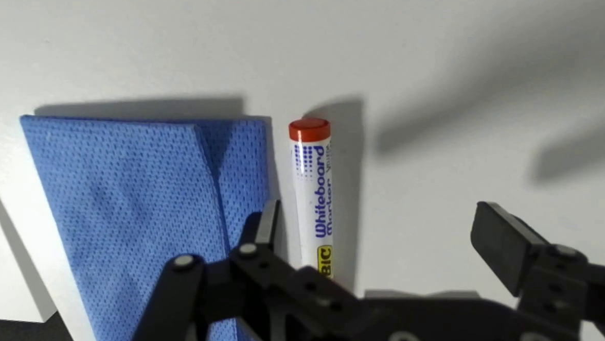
<question>what depth is point column 99, row 246 at
In cm, please.</question>
<answer>23.7</answer>
<question>i need the depth for point column 275, row 324
In cm, please.</question>
<answer>9.9</answer>
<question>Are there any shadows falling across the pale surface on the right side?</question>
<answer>Yes, soft blurry ones</answer>
<question>How much depth separates the marker at column 312, row 191 from the folded blue cloth at column 116, row 201, in cm?</question>
<answer>3.3</answer>
<question>Does point column 237, row 285 fall at a range of less than 8 centimeters from the camera?</question>
<answer>No</answer>
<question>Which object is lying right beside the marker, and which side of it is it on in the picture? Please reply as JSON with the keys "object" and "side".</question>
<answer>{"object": "folded blue cloth", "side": "left"}</answer>
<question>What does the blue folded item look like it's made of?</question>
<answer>Textured woven-looking fabric</answer>
